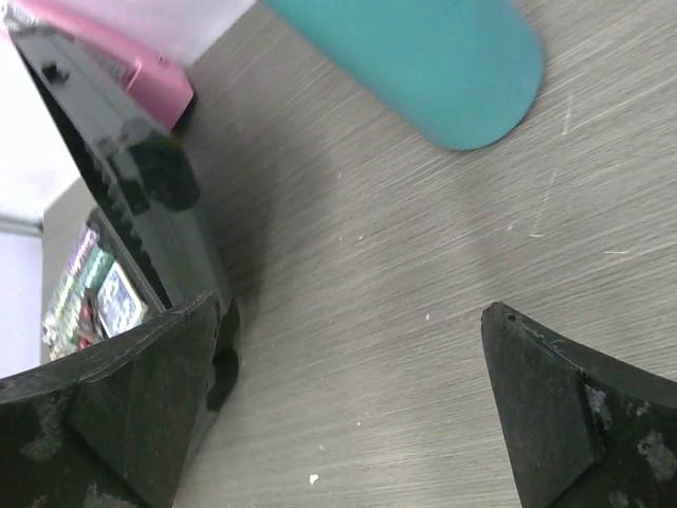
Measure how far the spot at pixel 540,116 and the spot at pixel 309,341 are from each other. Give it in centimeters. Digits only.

25.5

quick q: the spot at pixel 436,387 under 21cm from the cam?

No

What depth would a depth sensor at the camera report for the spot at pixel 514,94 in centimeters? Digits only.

27.8

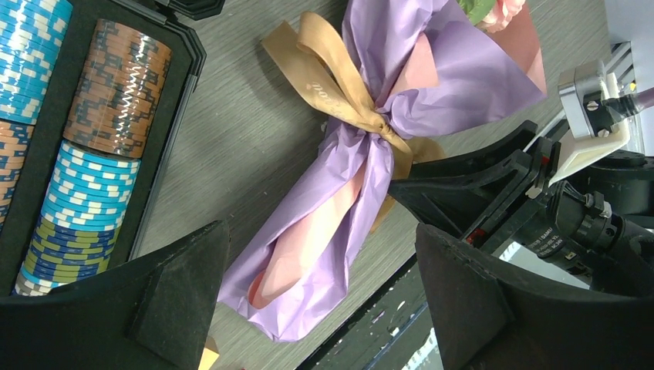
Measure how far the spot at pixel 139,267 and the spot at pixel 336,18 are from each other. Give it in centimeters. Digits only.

28.4

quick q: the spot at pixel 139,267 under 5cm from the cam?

No

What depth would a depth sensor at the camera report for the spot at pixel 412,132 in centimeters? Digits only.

28.6

